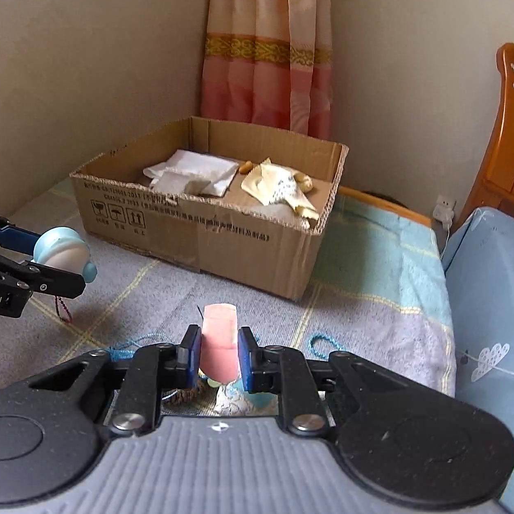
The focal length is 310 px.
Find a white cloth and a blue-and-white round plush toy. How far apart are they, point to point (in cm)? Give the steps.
White cloth: pixel (188, 163), depth ≈ 41.8 cm
Blue-and-white round plush toy: pixel (60, 249), depth ≈ 19.6 cm
Gap across the image ≈ 14.8 cm
Depth gap = 41.8 − 19.6 = 22.2 cm
Total distance = √(gap across the image² + depth gap²) = √(14.8² + 22.2²) = 26.7 cm
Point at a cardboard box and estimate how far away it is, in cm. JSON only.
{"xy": [213, 235], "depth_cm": 25.4}
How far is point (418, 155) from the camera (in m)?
0.921
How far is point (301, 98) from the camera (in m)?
0.695
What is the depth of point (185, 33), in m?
0.590
